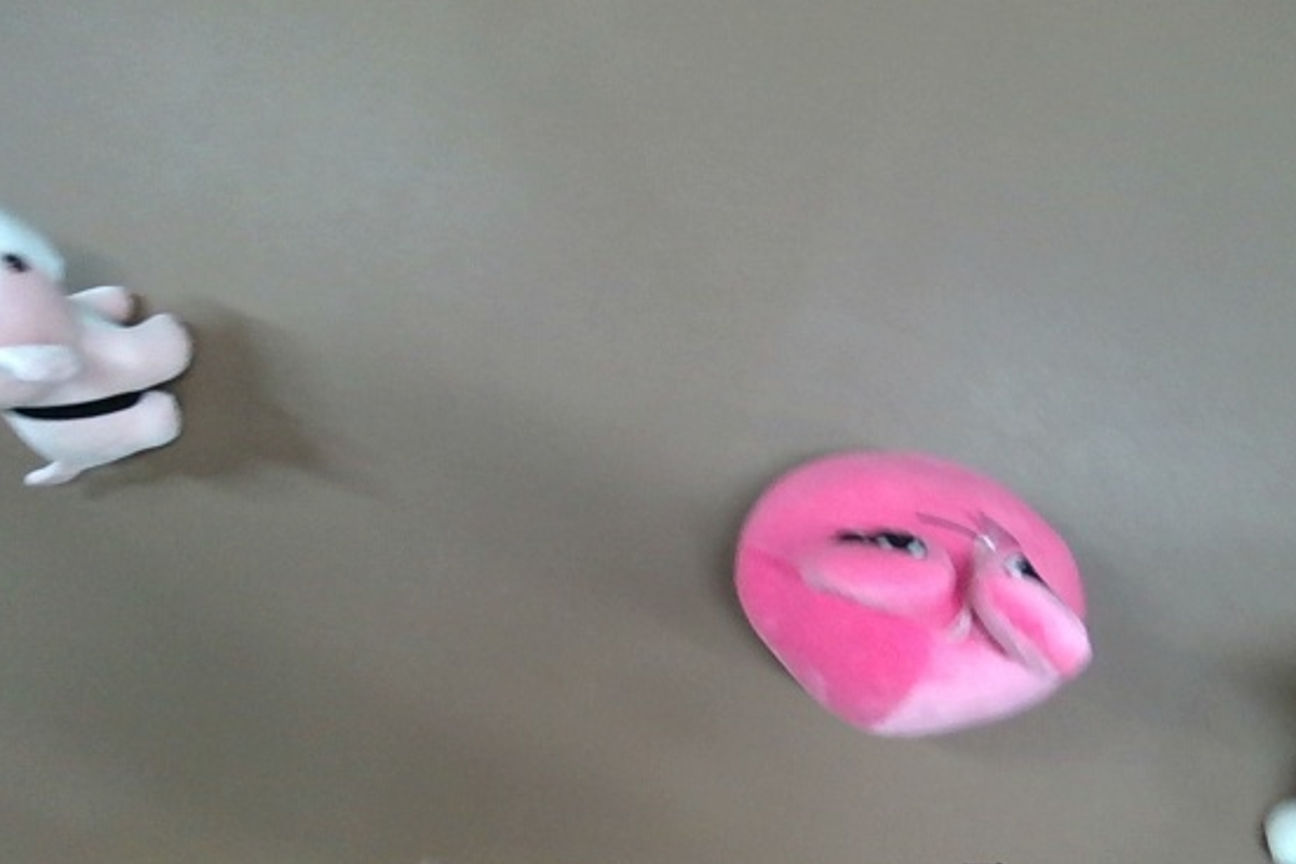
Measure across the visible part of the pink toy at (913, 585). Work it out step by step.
True size: about 14.6 cm
Edges: (913, 456), (913, 733)
Size in pixels = 733 - 456 = 277 px
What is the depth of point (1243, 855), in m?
0.56
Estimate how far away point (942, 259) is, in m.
0.55
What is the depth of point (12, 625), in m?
0.67
